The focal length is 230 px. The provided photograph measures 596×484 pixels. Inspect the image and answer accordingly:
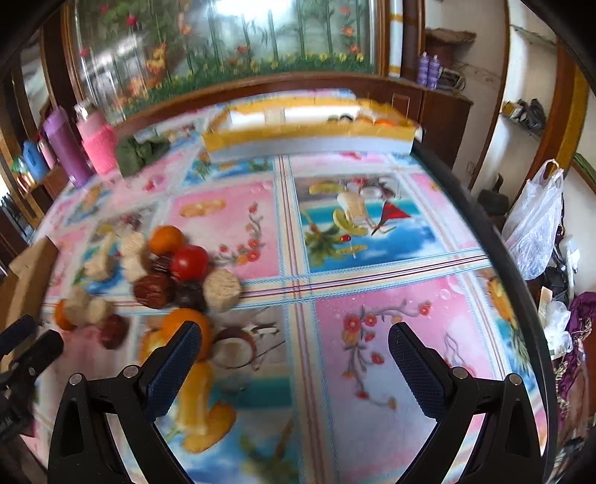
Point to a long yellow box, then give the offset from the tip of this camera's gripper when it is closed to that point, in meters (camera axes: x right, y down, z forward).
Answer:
(309,130), offset (0.018, -0.191, 0.121)

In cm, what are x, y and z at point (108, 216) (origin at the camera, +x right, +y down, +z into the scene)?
(-27.1, -5.9, 24.9)

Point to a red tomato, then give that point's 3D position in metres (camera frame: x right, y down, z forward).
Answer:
(189, 263), at (-0.078, 0.005, 0.157)

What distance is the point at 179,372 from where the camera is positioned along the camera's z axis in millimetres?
79

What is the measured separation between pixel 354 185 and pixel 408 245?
92 mm

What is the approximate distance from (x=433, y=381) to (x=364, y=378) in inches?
2.71

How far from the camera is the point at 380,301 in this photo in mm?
153

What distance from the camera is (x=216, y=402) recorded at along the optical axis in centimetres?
11.7

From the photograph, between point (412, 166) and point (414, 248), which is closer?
point (414, 248)

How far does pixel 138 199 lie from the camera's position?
0.855 ft

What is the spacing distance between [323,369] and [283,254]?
0.313 ft

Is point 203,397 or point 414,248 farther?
point 414,248

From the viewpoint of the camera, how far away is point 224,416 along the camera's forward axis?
0.111m

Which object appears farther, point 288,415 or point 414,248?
point 414,248

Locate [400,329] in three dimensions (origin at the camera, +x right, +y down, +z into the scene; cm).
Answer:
(5.0, 3.4, 9.6)

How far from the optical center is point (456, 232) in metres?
0.187

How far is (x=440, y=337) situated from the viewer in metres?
0.130

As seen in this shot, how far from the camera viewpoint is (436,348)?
125mm

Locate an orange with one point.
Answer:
(177, 319)

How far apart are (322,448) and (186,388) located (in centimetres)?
9.4
